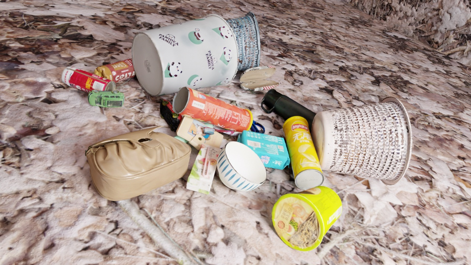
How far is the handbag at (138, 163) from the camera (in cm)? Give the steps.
Edge pixels: (91, 178), (189, 146)
Physical span across the line of sight ≈ 21.2 cm
Span in pixels = √((189 − 91)² + (178 − 146)²) = 103 px
Focal length ≈ 340 px
Depth = focal length × physical span / span in pixels = 340 × 21.2 / 103 = 70.0 cm
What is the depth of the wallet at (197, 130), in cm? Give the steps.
Edge pixels: (177, 128), (221, 143)
Physical span across the line of sight ≈ 11.5 cm
Span in pixels = √((221 − 177)² + (143 − 128)²) = 46 px
Depth = focal length × physical span / span in pixels = 340 × 11.5 / 46 = 85.0 cm
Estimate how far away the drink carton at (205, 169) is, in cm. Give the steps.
Edge pixels: (209, 146), (197, 192)
Physical span across the line of sight ≈ 10.7 cm
Span in pixels = √((209 − 197)² + (192 − 146)²) = 48 px
Depth = focal length × physical span / span in pixels = 340 × 10.7 / 48 = 75.8 cm
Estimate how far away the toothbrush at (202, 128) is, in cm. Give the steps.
Edge pixels: (174, 137), (213, 129)
Physical span across the line of sight ≈ 10.6 cm
Span in pixels = √((213 − 174)² + (137 − 129)²) = 40 px
Depth = focal length × physical span / span in pixels = 340 × 10.6 / 40 = 90.1 cm
